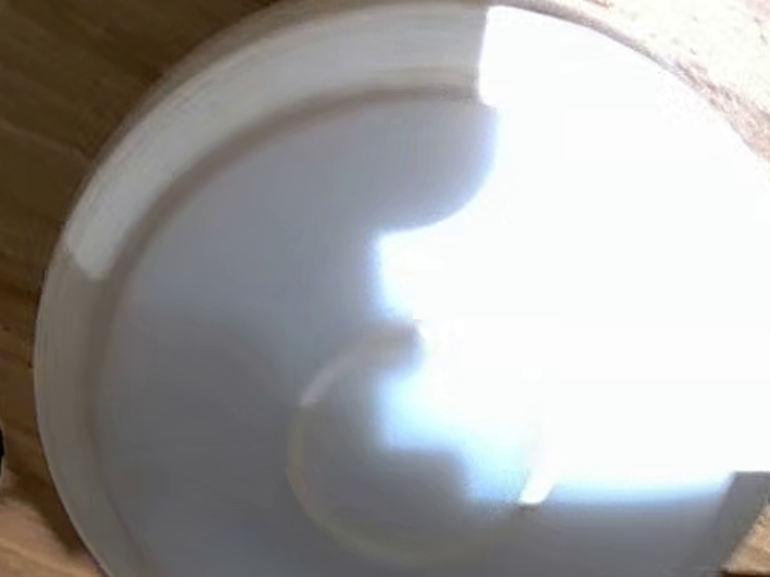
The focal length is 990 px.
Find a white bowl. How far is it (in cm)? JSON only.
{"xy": [425, 335], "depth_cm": 9.1}
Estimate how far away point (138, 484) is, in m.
0.10
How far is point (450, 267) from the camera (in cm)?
8.8
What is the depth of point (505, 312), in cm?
9.0
